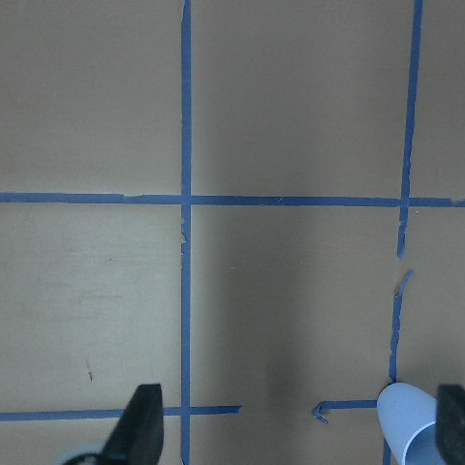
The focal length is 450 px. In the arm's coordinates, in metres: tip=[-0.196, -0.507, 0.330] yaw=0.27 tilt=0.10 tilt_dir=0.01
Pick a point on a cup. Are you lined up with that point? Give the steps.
Cup: pixel (406, 409)
Going straight down, the gripper lands at: (242, 246)
Error right in the picture ≈ 0.165 m
Error up in the picture ≈ -0.165 m
Picture right, in the arm's axes = (cos(yaw), sin(yaw)) = (cos(0.27), sin(0.27)) = (0.964, 0.267)
Picture up, in the arm's axes = (-sin(yaw), cos(yaw)) = (-0.267, 0.964)
Move = error right · picture right + error up · picture up = 0.165 · (0.964, 0.267) + (-0.165) · (-0.267, 0.964) = (0.203, -0.115) m
New position = tip + move = (-0.196, -0.507) + (0.203, -0.115) = (0.007, -0.622) m
Length of the move = √(0.203² + (-0.115)²) = 0.233 m
Lined up (within 0.02 m)? 0.233 ≥ 0.02, so no
